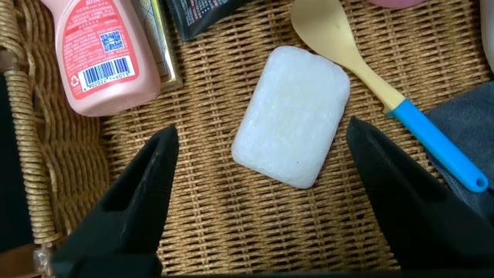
To get the pink bottle at (109,70) out of the picture by the longest sideways route, do I slide it right or left? right
If the gripper were directly over the pink bottle at (109,70) but should be over the white rounded soap-like block at (292,116), which way should it shift to correct the error, right or left? right
In standard image coordinates, where y grows downward, which of the white rounded soap-like block at (292,116) or the pink bottle at (109,70) has the larger y value? the white rounded soap-like block
If the image is covered over from the bottom upward, is the pink bottle at (109,70) hidden before the white rounded soap-like block at (292,116)? no
